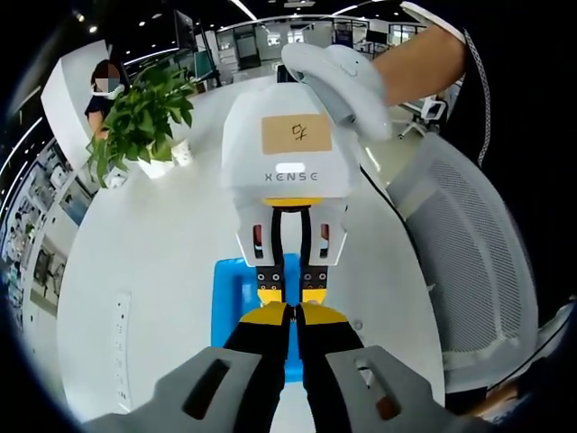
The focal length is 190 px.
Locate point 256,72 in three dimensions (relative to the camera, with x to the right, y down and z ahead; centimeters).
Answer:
(-87.8, -355.2, 363.2)

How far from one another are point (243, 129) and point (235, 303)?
0.263m

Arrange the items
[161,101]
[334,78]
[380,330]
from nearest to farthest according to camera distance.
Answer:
[334,78] → [380,330] → [161,101]

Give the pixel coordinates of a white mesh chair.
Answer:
(468, 262)

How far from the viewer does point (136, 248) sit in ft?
1.127

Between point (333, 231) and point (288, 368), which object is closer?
point (333, 231)

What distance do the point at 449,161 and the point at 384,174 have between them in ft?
4.238

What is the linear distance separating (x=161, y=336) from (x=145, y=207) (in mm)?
364

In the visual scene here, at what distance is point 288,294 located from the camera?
263 millimetres

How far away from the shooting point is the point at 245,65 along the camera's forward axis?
4045mm

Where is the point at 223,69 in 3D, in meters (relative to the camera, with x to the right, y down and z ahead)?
(-1.253, -2.672, 2.518)

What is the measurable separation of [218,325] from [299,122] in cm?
24.9

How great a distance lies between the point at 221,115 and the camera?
0.747 meters

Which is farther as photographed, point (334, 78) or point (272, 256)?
point (272, 256)

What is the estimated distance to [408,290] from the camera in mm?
245

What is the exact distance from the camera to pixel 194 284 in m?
0.288

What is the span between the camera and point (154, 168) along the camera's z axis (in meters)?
0.479

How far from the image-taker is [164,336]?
22.7 centimetres
